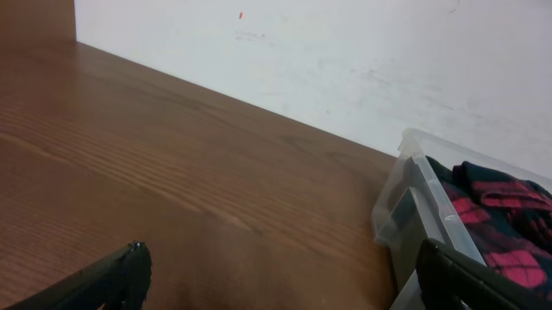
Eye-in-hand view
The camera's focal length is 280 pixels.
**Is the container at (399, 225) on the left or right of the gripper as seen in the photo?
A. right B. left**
A

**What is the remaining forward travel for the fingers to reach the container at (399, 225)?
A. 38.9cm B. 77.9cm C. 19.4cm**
C

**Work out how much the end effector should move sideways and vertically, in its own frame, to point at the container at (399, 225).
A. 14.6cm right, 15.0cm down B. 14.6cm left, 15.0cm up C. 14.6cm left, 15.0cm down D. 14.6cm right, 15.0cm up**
A

